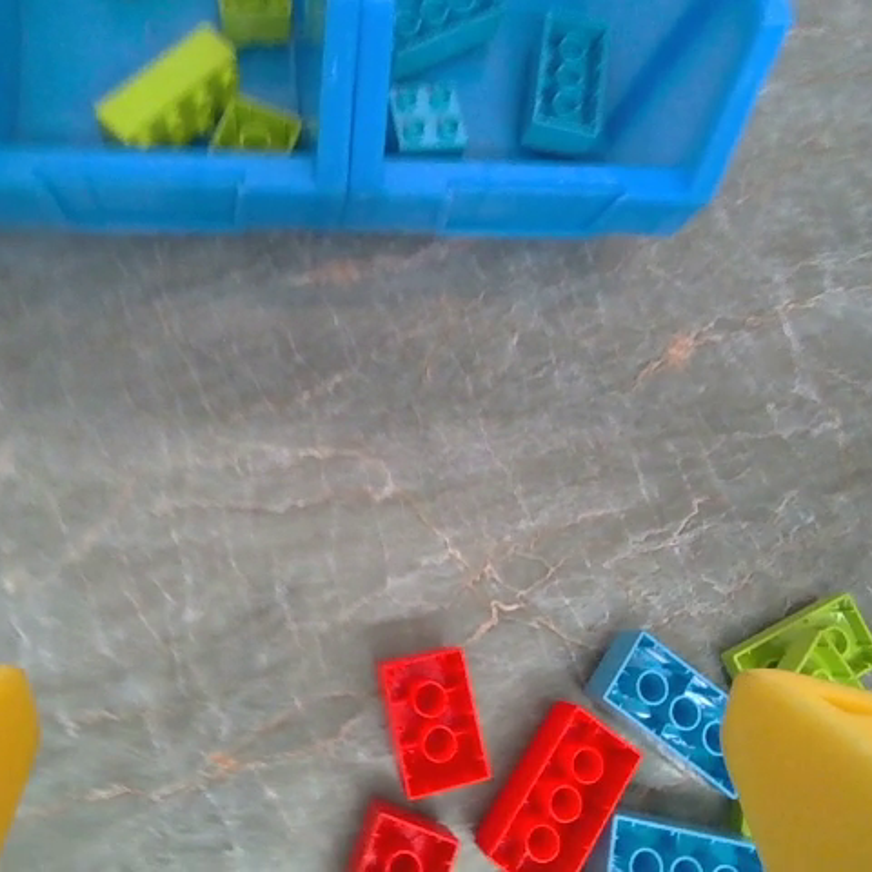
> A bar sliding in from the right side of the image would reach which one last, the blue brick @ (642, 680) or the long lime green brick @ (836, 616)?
the blue brick
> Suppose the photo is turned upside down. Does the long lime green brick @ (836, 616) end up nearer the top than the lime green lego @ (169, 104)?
yes
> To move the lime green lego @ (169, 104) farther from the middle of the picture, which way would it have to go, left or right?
left
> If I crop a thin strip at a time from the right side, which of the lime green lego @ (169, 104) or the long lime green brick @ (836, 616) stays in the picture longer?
the lime green lego
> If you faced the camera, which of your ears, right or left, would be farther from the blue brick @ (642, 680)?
right
